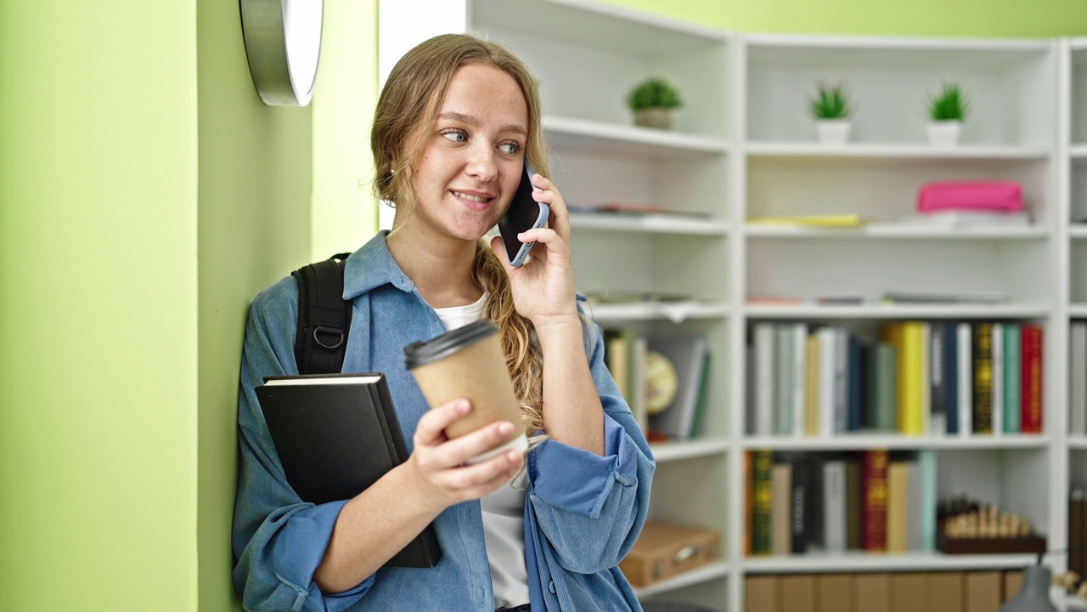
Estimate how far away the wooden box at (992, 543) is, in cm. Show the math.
Edges: (937, 545), (1047, 543)
True span ≈ 36.0 cm
Span in the image = √((1047 − 937)² + (545 − 543)²) = 110 px
Focal length ≈ 900 px
Distance = focal length × true span ÷ span in the image = 900 × 36.0 ÷ 110 = 294.5 cm
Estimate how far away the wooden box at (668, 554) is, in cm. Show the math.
Edges: (620, 569), (716, 533)
True span ≈ 31.2 cm
Span in the image = √((716 − 620)² + (569 − 533)²) = 103 px
Distance = focal length × true span ÷ span in the image = 900 × 31.2 ÷ 103 = 272.6 cm
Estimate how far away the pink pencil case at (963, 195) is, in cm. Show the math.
Edges: (916, 197), (1023, 196)
True span ≈ 34.9 cm
Span in the image = √((1023 − 916)² + (197 − 196)²) = 107 px
Distance = focal length × true span ÷ span in the image = 900 × 34.9 ÷ 107 = 293.6 cm
